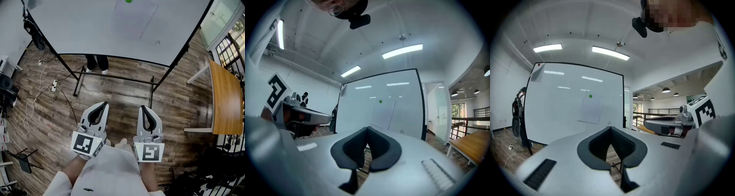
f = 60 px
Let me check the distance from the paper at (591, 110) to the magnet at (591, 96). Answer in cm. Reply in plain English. 14.1 cm or so.
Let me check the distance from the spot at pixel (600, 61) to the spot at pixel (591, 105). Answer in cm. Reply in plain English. 268.3 cm or so.
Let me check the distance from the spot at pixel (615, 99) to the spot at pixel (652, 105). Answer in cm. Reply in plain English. 468.6 cm or so.
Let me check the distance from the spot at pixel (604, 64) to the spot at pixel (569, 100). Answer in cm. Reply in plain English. 280.3 cm or so.
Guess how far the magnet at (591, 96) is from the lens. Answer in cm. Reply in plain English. About 56.1 cm.
